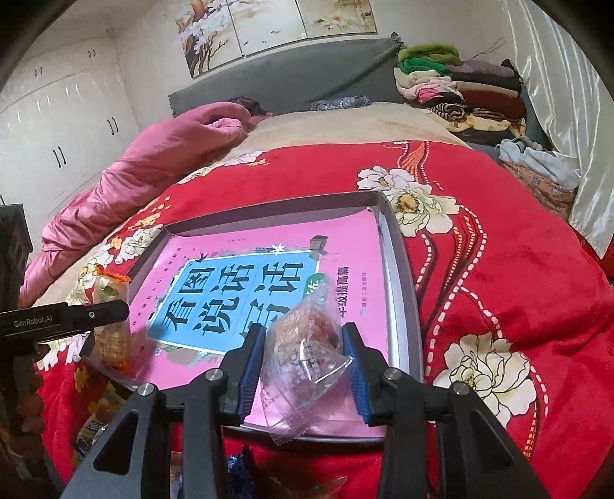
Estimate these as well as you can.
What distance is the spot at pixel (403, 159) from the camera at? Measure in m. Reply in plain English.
Somewhere near 0.379 meters.
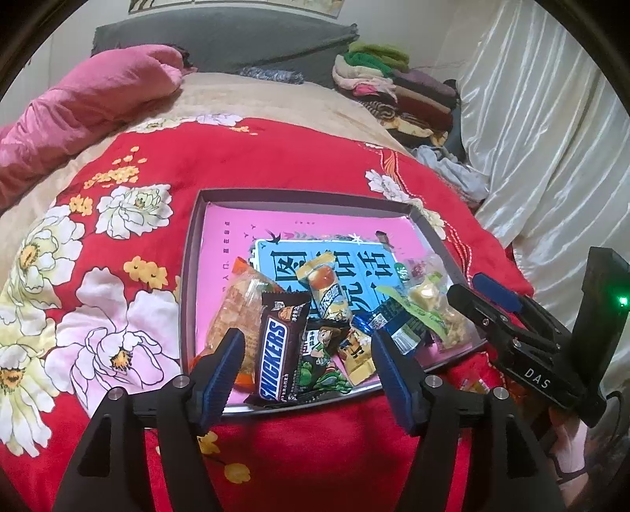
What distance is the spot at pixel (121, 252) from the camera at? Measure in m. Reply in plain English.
Somewhere near 0.175 meters.
